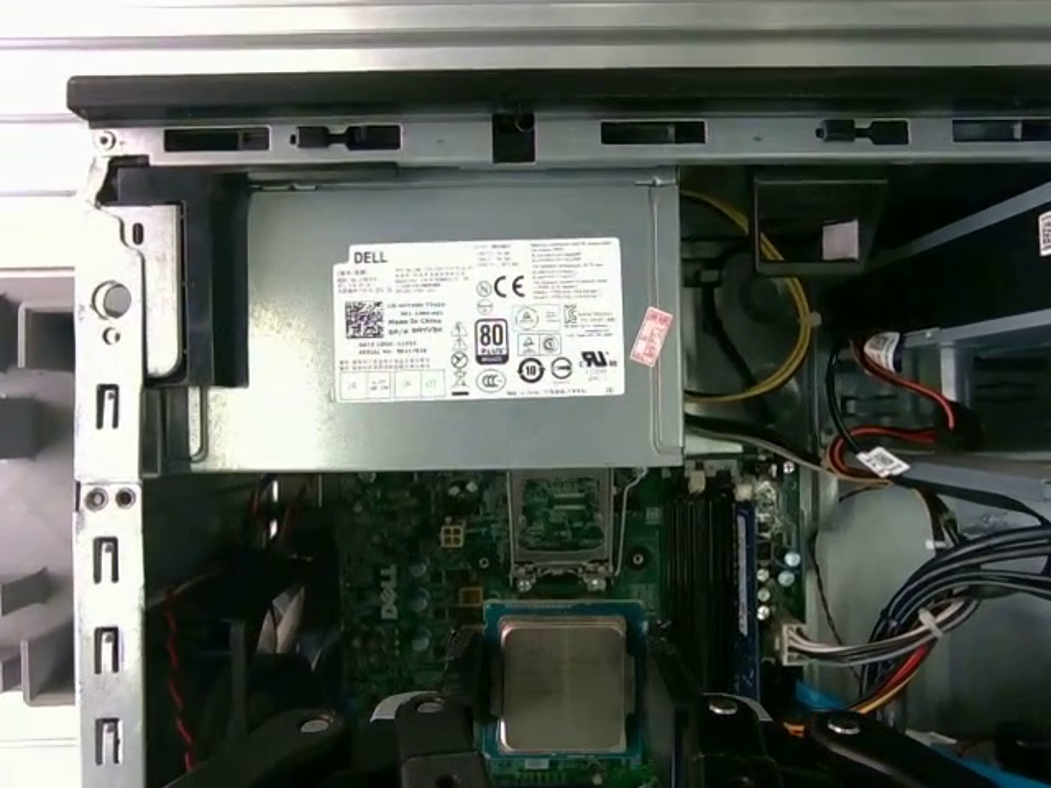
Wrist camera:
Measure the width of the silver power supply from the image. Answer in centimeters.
7.8

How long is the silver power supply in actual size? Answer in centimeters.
11.5

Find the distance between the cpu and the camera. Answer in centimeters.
15.1

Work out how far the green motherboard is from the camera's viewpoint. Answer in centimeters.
30.8

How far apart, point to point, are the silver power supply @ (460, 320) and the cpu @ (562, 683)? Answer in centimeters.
9.5

